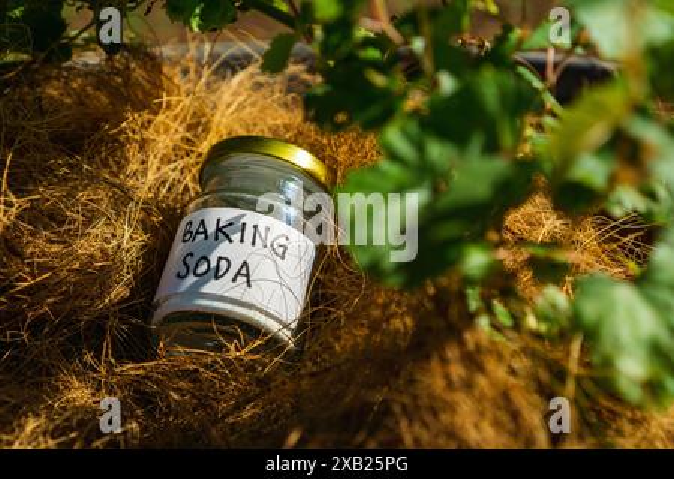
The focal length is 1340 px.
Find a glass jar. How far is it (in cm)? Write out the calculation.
Location: (241, 249)
Opposite edges: (202, 349), (283, 142)
Size in the image = √((283 - 202)² + (349 - 142)²) = 222 px
Actual size ≈ 10.8 cm
Distance from the camera = focal length · actual size / size in the image = 1340 · 10.8 / 222 = 65.2 cm
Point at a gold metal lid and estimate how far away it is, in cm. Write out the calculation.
Location: (270, 150)
Opposite edges: (213, 145), (327, 166)
Size in the image = √((327 - 213)² + (166 - 145)²) = 116 px
Actual size ≈ 5.9 cm
Distance from the camera = focal length · actual size / size in the image = 1340 · 5.9 / 116 = 68.2 cm
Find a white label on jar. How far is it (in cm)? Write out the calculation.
Location: (240, 261)
Opposite edges: (171, 247), (309, 276)
Size in the image = √((309 - 171)² + (276 - 247)²) = 141 px
Actual size ≈ 6.8 cm
Distance from the camera = focal length · actual size / size in the image = 1340 · 6.8 / 141 = 64.6 cm
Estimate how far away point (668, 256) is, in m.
0.501
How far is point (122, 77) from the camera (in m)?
0.801
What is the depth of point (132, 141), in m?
0.780
